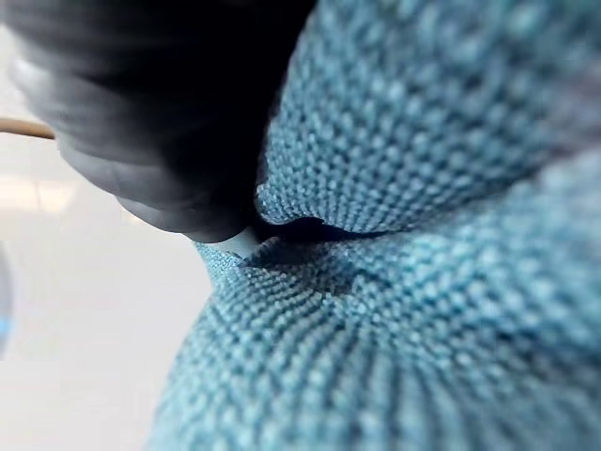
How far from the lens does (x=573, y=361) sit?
36 mm

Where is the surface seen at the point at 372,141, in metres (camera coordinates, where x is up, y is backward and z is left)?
(0.015, -0.044, -0.012)

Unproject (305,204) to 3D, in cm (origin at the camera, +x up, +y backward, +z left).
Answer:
(0.7, -6.3, -0.3)

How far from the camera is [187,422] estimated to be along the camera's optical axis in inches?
1.82

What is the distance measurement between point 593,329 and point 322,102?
0.05 meters

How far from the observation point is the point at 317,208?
62 mm

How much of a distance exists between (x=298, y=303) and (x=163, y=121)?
0.144 ft

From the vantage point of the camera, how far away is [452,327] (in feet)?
0.15

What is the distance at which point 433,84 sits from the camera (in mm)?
36

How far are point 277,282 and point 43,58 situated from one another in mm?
57

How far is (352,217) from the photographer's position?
0.06 m

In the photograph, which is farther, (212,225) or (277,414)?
(212,225)

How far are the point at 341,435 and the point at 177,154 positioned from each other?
0.177 ft

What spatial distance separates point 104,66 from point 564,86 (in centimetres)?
6.0

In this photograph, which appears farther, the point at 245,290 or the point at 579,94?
the point at 245,290

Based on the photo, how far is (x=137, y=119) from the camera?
0.156 feet

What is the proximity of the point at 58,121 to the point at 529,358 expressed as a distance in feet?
0.28

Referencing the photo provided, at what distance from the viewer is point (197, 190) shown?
6.2 cm

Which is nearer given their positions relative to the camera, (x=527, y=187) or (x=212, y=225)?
(x=527, y=187)

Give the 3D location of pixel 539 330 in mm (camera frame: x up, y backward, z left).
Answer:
(-13, -38, -33)

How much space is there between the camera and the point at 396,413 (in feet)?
0.13
